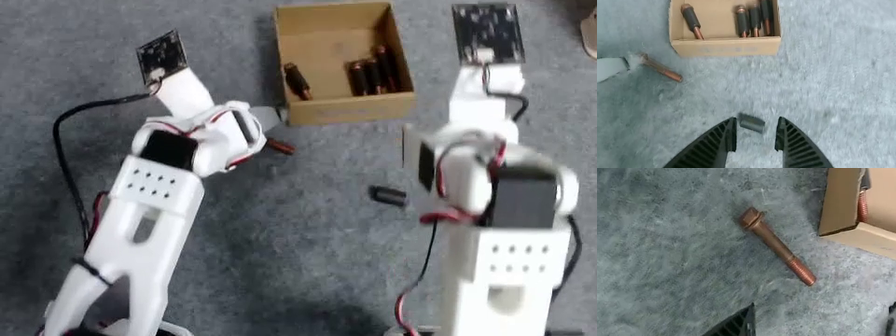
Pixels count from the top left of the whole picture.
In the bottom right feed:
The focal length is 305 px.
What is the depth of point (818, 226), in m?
0.246
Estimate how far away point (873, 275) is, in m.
0.261
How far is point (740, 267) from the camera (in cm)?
22.2
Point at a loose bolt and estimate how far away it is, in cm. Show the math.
Location: (776, 246)
Edge pixels: (745, 212), (815, 282)
Size in the image = √((815 − 745)² + (282 − 212)²) = 99 px
Actual size ≈ 7.5 cm
Distance from the camera = focal length × actual size / size in the image = 305 × 7.5 / 99 = 23.1 cm
